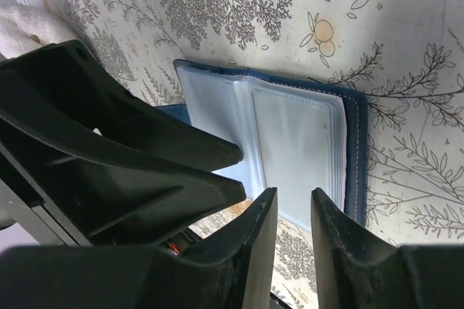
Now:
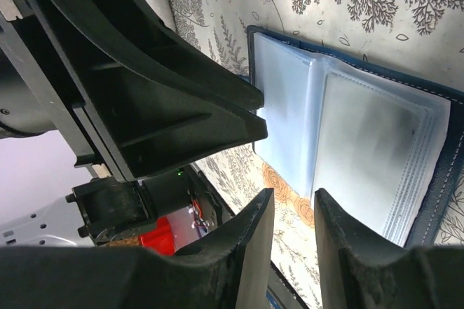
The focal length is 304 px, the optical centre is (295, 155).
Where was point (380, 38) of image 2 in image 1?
[253, 52]
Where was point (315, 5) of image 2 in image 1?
[205, 40]
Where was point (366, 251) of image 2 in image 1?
on the gripper
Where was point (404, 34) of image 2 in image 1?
[265, 45]
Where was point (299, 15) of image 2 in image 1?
[197, 50]
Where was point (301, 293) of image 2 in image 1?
[280, 296]
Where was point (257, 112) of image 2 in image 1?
hidden
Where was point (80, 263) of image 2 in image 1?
on the gripper
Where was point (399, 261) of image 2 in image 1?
on the gripper
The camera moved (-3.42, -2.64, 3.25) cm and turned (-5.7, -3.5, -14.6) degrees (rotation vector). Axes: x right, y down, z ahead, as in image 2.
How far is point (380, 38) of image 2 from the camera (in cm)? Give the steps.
Match in image 1: (253, 52)
Lens distortion: small
Corrected for the turn = (253, 52) rotated by (5.7, 3.5, 14.6) degrees = (302, 13)
Parallax in x = 302 - 380 = -78 px
Pixels from centre = 302 - 295 = 7 px
Depth = (focal length * move right - pixels from centre * move ahead) / parallax = (304 * (-3.42) - 7 * 3.25) / (-78) = (-1039.68 - 22.75) / (-78) = -1062.43 / (-78) = 13.6 cm
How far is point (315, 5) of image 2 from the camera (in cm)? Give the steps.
Match in image 1: (205, 40)
Lens distortion: small
Corrected for the turn = (205, 40) rotated by (5.7, 3.5, 14.6) degrees = (258, -12)
Parallax in x = 258 - 315 = -57 px
Pixels from centre = 258 - 295 = -37 px
Depth = (focal length * move right - pixels from centre * move ahead) / parallax = (304 * (-3.42) - (-37) * 3.25) / (-57) = (-1039.68 - (-120.25)) / (-57) = -919.43 / (-57) = 16.1 cm
